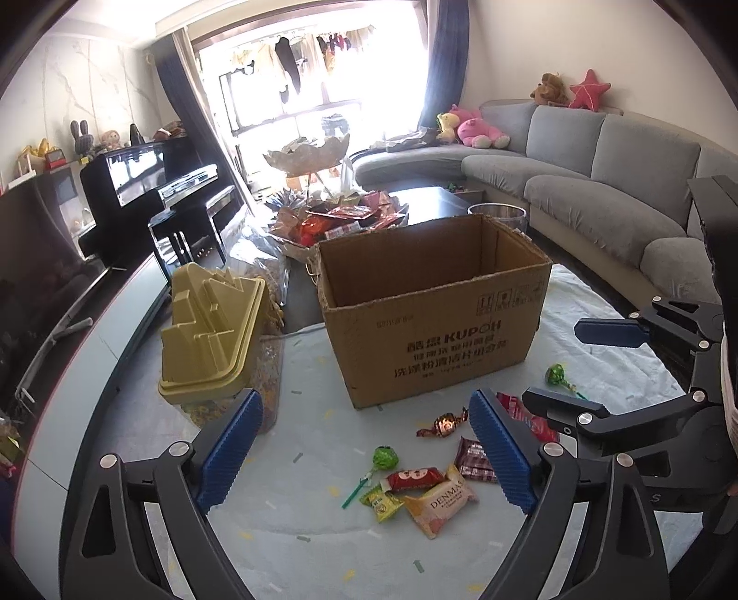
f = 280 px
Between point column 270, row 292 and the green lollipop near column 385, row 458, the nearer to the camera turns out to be the green lollipop near column 385, row 458.
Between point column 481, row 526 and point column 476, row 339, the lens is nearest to point column 481, row 526.
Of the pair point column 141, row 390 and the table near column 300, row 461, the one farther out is point column 141, row 390.
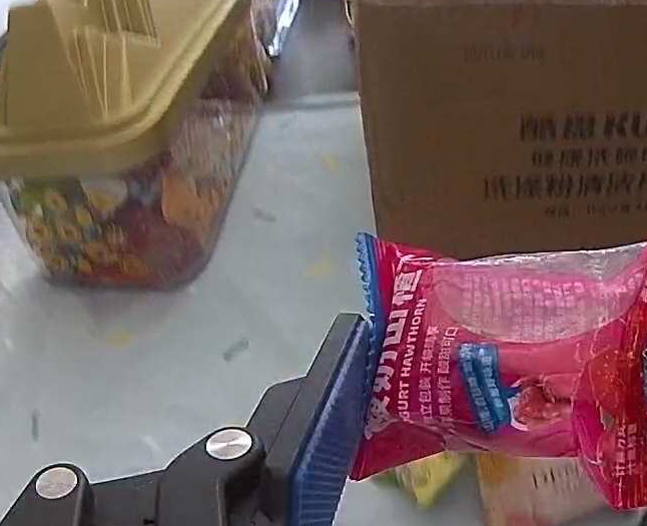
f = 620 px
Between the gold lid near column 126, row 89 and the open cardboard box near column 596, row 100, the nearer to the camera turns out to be the open cardboard box.
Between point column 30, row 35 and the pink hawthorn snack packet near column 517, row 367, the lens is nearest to the pink hawthorn snack packet near column 517, row 367.
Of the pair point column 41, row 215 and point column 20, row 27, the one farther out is point column 41, row 215.
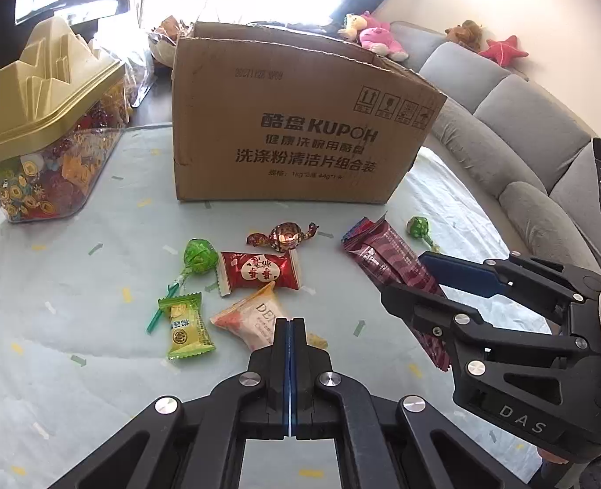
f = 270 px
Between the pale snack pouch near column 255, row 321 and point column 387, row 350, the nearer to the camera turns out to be the pale snack pouch near column 255, row 321.
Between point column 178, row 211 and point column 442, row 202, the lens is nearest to point column 178, row 211.
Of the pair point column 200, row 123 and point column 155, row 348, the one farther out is point column 200, row 123.
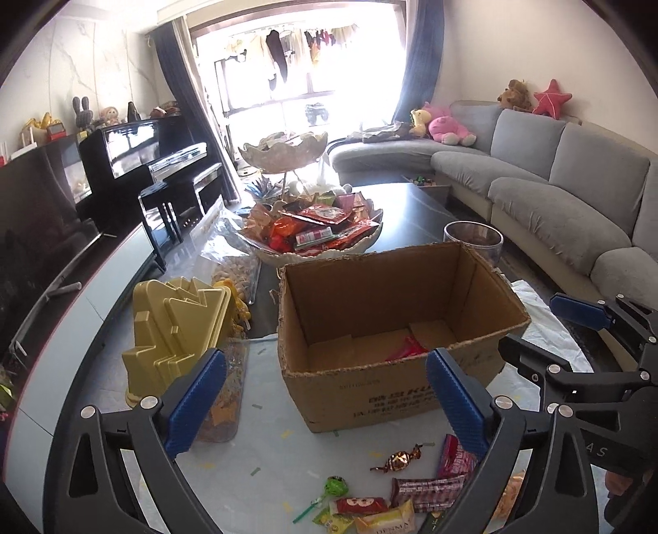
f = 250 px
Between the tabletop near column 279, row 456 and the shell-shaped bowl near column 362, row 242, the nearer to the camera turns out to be the tabletop.
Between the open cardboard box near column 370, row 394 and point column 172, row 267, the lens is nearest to the open cardboard box near column 370, row 394.
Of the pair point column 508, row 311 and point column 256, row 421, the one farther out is point column 256, row 421.
